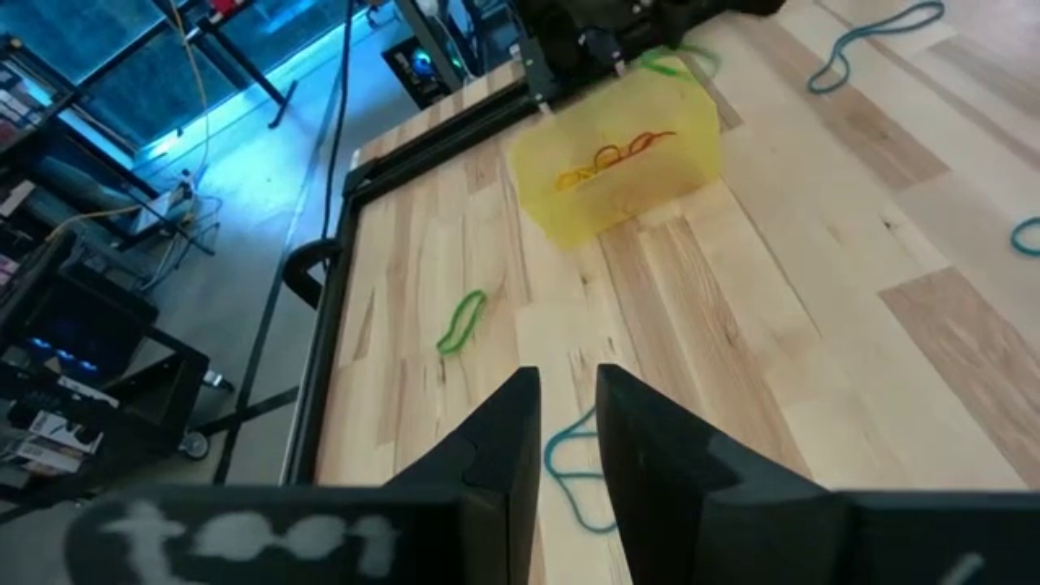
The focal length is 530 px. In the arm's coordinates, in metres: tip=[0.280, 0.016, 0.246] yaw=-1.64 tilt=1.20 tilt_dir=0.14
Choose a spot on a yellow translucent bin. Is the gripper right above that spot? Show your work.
Yellow translucent bin: pixel (587, 186)
Where the gripper would land: below the image
Error right in the image ≈ -0.036 m
Error up in the image ≈ 0.334 m
Image right, in the arm's axes = (cos(yaw), sin(yaw)) = (cos(-1.64), sin(-1.64)) = (-0.069, -0.998)
Image up, in the arm's axes = (-sin(yaw), cos(yaw)) = (0.998, -0.069)
Move = error right * image right + error up * image up = -0.036 * (-0.069, -0.998) + 0.334 * (0.998, -0.069) = (0.336, 0.013) m
Goal = tip + move = (0.280, 0.016) + (0.336, 0.013) = (0.616, 0.029) m
Length of the move = sqrt(0.336^2 + 0.013^2) = 0.336 m
Lined up (within 0.02 m)? 0.336 >= 0.02, so no
